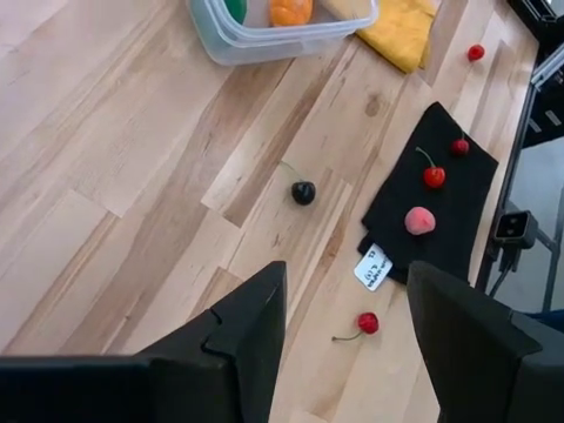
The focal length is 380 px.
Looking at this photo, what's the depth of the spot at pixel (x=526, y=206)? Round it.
approximately 2.06 m
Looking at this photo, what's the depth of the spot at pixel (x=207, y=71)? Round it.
approximately 0.38 m
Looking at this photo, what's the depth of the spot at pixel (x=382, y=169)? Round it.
approximately 0.46 m
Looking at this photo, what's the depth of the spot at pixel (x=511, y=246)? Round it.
approximately 0.49 m
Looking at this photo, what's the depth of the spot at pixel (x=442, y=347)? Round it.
approximately 0.08 m
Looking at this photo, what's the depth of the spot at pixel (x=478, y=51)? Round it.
approximately 0.56 m
